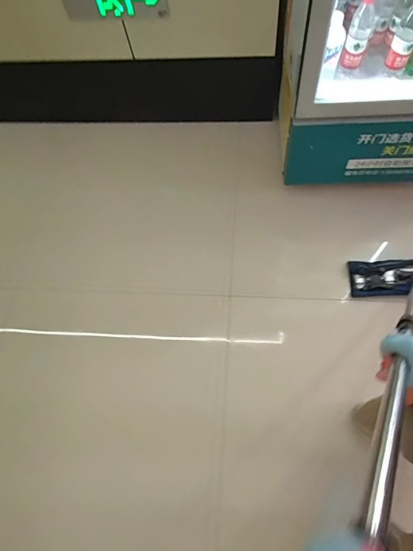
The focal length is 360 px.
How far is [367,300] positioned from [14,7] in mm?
1593

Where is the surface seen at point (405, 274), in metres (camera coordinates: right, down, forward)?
(0.702, -0.002, 1.219)

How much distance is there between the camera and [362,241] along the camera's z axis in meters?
1.83

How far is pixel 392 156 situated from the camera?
1.21 m

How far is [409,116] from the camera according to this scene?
106.2 centimetres

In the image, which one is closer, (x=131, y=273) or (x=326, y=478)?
(x=326, y=478)

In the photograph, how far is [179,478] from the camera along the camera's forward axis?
44.28 inches

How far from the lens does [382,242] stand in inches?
71.13

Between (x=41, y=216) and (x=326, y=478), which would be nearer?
(x=326, y=478)

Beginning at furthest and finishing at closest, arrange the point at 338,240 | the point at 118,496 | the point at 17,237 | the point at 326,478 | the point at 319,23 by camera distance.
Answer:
the point at 338,240 > the point at 17,237 > the point at 118,496 > the point at 326,478 > the point at 319,23

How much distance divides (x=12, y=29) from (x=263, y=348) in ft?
4.81

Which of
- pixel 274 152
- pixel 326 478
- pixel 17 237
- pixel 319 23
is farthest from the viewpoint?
pixel 274 152

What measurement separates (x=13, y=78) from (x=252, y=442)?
75.22 inches

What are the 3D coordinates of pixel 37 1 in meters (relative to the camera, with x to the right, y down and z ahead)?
(-0.575, -0.936, 1.248)

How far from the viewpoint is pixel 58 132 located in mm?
1515

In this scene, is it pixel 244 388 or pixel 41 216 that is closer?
pixel 244 388

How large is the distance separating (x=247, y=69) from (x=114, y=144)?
646 millimetres

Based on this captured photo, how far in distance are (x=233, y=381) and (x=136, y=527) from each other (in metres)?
0.53

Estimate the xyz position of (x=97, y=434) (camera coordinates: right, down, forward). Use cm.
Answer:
(-40.3, 59.1, 133.3)

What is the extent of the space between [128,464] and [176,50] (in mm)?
1517

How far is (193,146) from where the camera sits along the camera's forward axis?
5.482 ft

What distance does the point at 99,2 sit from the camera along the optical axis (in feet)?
4.05

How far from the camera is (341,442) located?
1.08 meters
